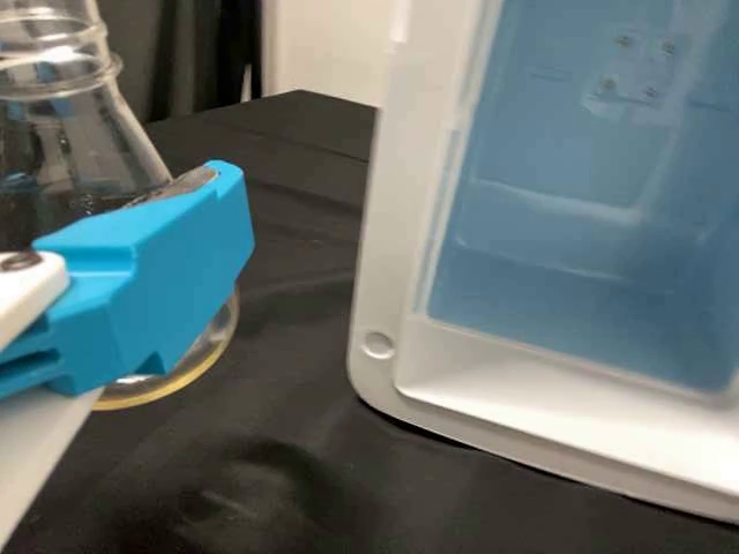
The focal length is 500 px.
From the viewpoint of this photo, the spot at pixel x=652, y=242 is 42 centimeters away.
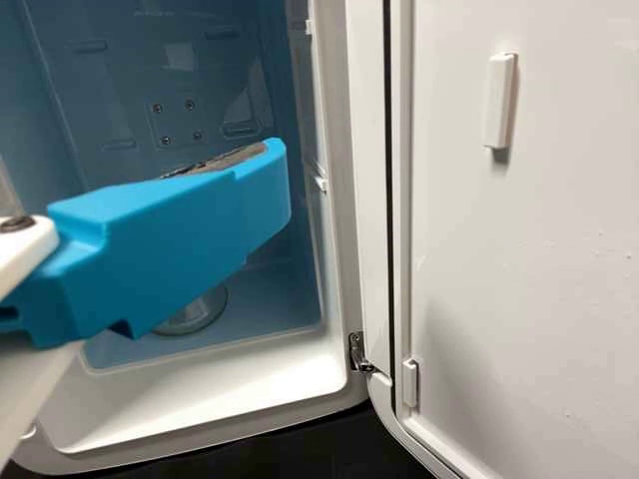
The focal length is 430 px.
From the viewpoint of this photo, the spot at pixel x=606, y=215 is 15 centimeters away.
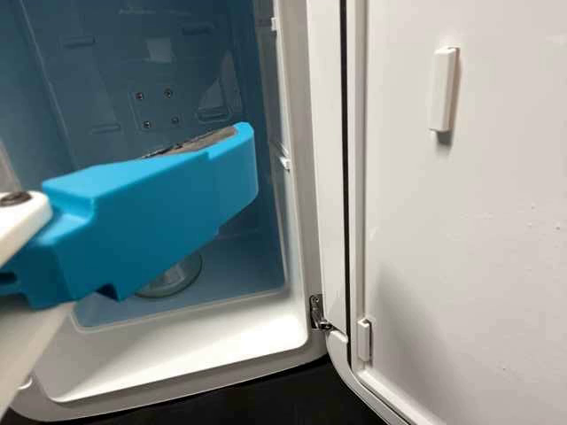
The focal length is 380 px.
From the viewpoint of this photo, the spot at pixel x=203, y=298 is 39 centimeters away.
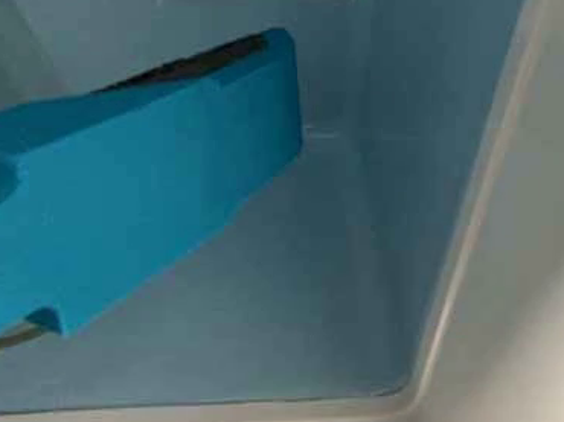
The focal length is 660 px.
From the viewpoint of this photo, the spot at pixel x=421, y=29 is 18 centimeters away.
